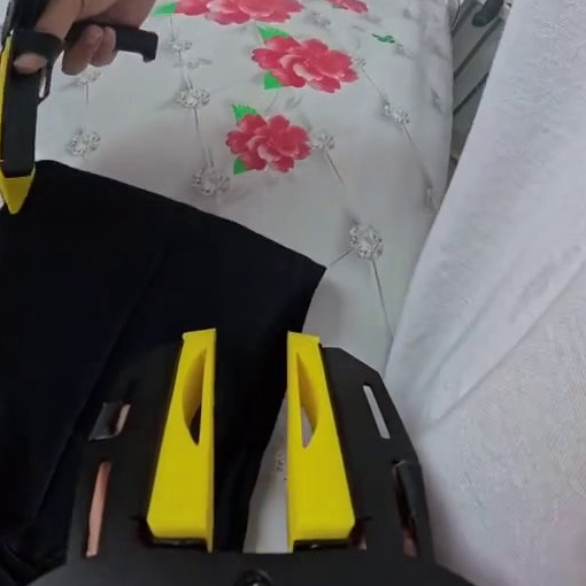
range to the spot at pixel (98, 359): 18.4 centimetres
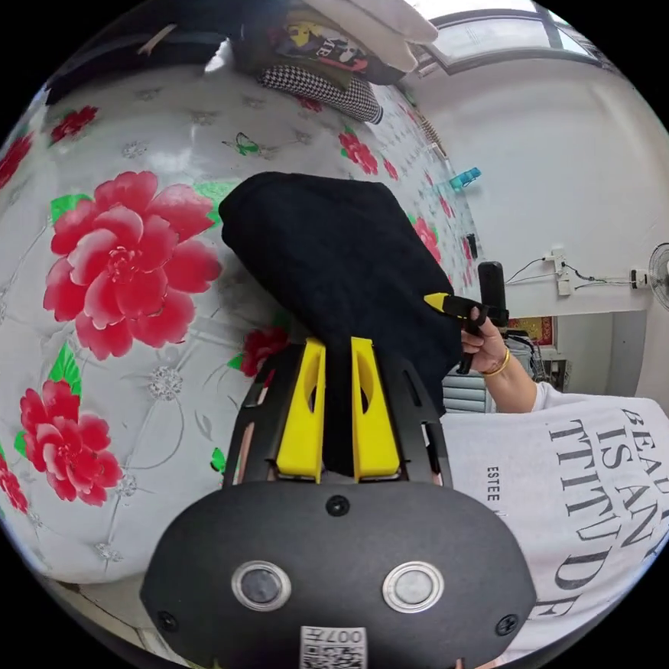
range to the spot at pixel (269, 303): 24.5 centimetres
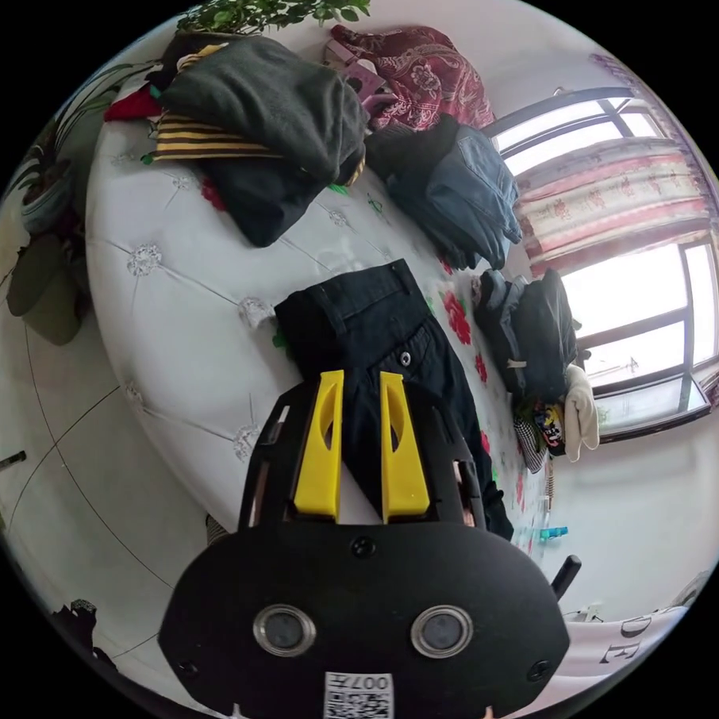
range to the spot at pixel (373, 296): 25.2 centimetres
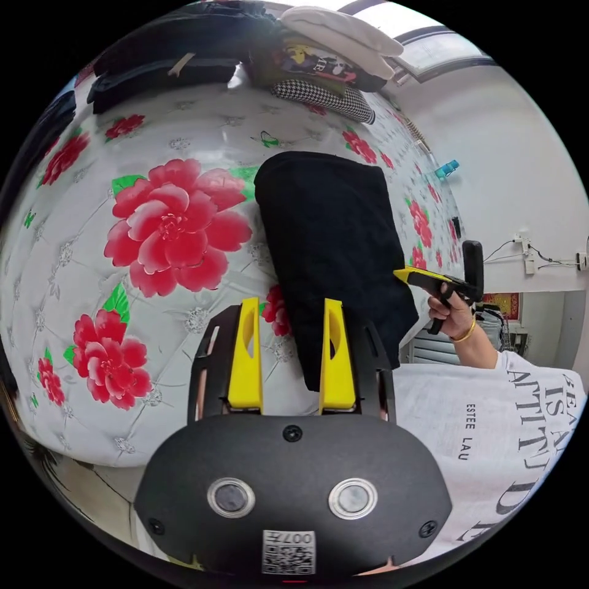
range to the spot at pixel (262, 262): 22.2 centimetres
